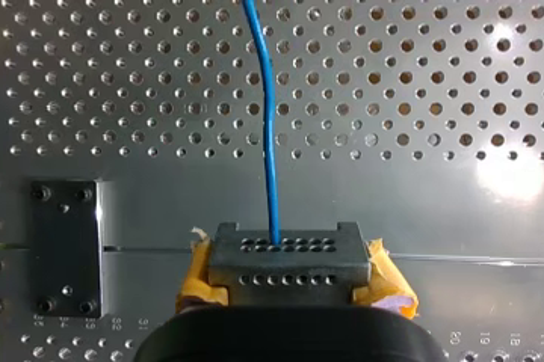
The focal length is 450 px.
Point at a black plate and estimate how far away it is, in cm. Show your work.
Location: (64, 249)
Opposite edges: (62, 180), (62, 315)
Apparent size = 315 − 180 = 135 px
True size ≈ 9.8 cm
Distance from the camera = focal length × true size ÷ apparent size = 450 × 9.8 ÷ 135 = 32.7 cm
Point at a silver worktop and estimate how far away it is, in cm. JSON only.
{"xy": [449, 91], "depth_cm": 29.7}
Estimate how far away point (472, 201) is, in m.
0.30
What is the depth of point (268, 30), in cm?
30.0
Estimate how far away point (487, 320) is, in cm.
31.1
